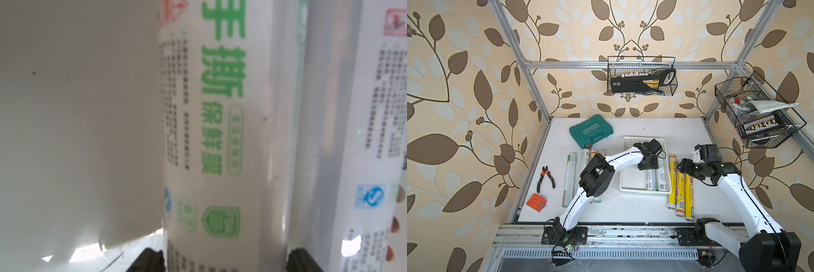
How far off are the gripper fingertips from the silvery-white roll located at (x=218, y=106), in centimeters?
6.8 centimetres
